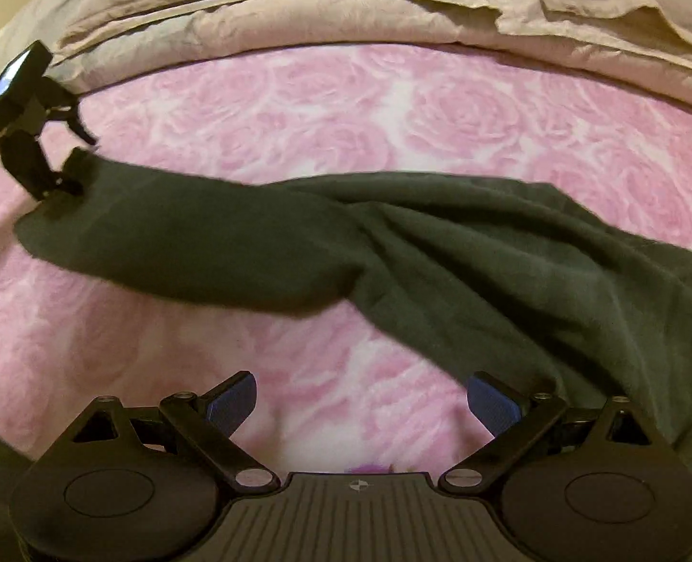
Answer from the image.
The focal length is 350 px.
What's the depth of the dark green garment @ (479, 265) in this frame, in metres? Round it. Digits only.
0.19
Work out how far the pink rose bedspread @ (360, 116) is from the camera's viewpoint. I need it in metres. Round it. Digits only.
0.32
Checking: how far is the duvet @ (360, 11) from my camera right now, in metres? Round it. Digits only.
0.35
please estimate depth for pixel (519, 319)
I need it in metres. Round it. Digits only.
0.18
Tell me the depth offset from pixel (284, 296) to pixel (320, 124). I need it in metres. Round it. Digits only.
0.09
Judge whether pixel (249, 451) lies more than 0.36m away from the camera. (yes/no)
No.
Need depth of pixel (351, 327) from the camera. I need it in metres. Round it. Digits only.
0.22
